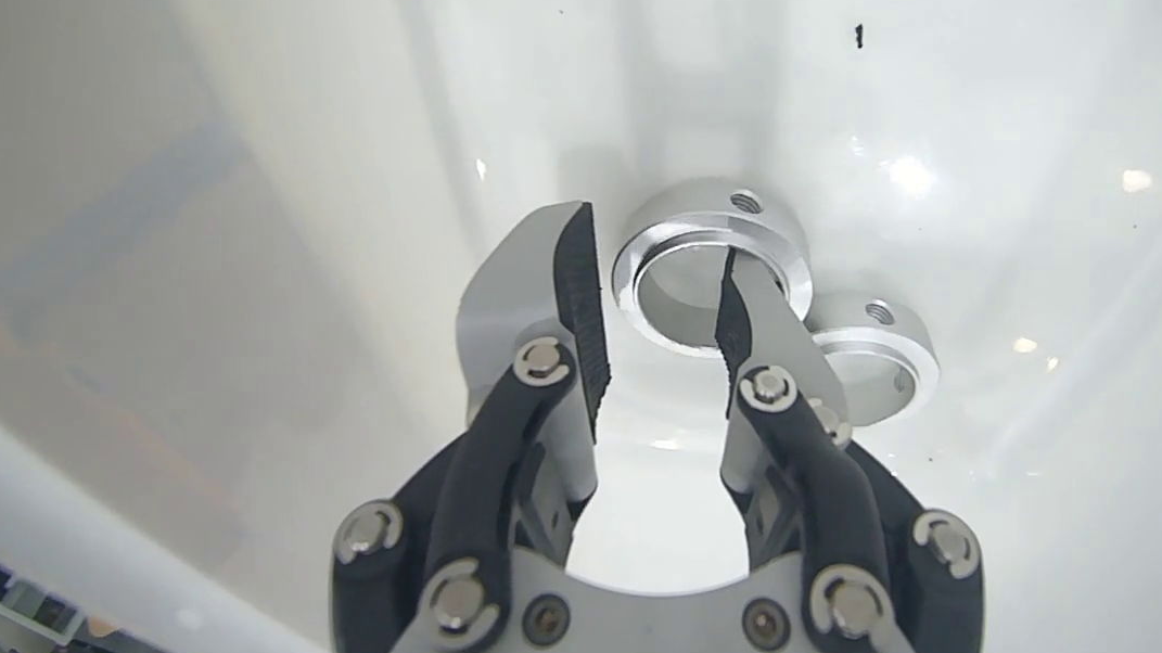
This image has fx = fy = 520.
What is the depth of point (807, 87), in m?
0.106
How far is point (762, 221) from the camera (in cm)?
11.8
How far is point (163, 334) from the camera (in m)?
0.110
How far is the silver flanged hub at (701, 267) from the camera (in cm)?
12.6
